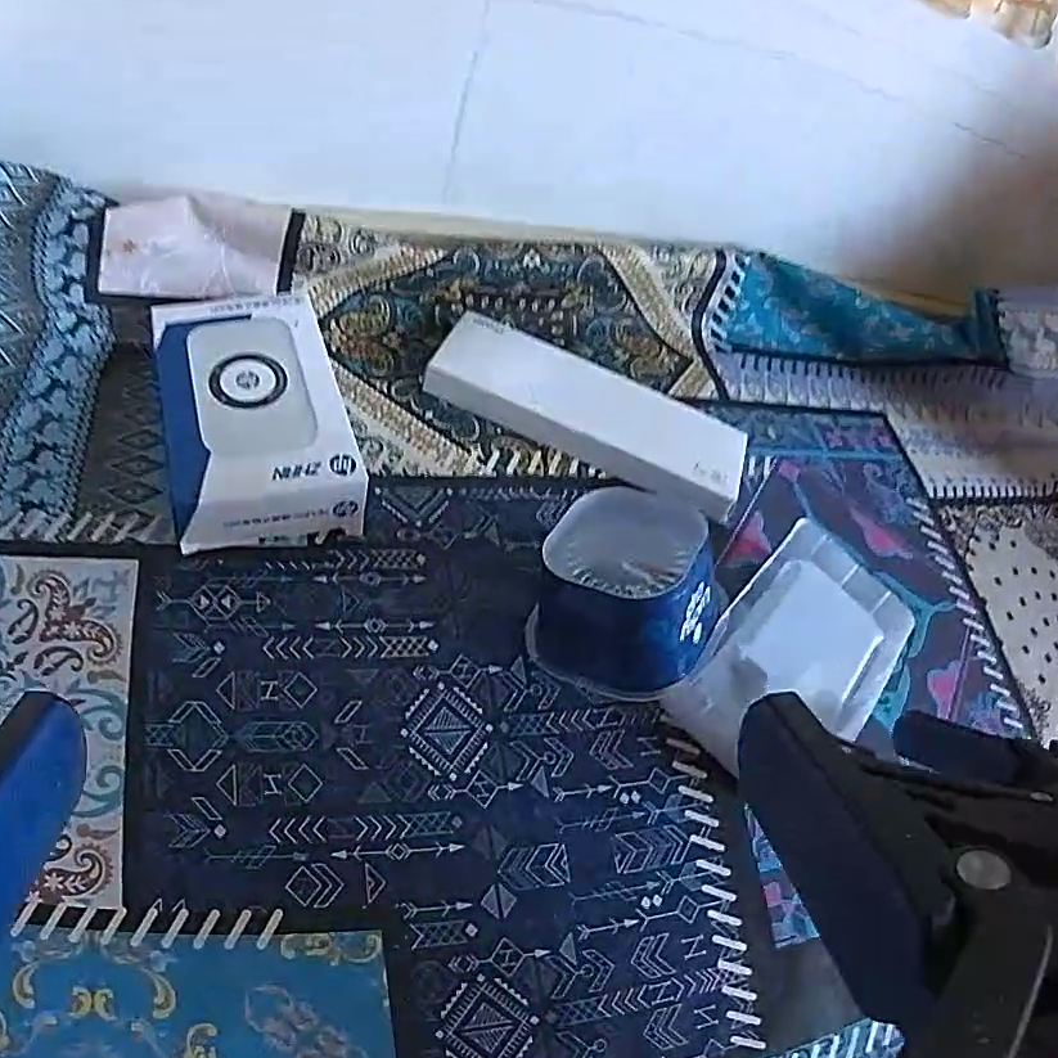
Along its longest axis, how long is the long white box located at (627,430)? Use a full sentence. Answer: The real-world length of the long white box located at (627,430) comes to approximately 15.6 centimetres.
What's the range from the camera to the long white box located at (627,430)? Use a full sentence. Answer: The distance from the camera to the long white box located at (627,430) is 35.7 centimetres.
